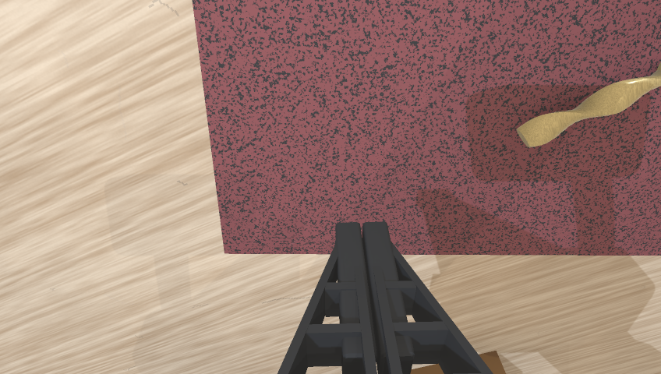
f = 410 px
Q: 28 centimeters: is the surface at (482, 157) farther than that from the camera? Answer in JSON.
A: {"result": false}
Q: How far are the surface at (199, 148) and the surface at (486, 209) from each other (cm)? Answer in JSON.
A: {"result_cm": 13.1}
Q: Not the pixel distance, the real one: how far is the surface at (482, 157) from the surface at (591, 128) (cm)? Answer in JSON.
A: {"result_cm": 4.5}
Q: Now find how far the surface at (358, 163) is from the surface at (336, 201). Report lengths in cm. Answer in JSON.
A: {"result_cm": 2.2}
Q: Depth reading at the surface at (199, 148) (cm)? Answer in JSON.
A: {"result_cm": 16.7}
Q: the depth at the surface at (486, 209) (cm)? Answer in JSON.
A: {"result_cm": 19.2}
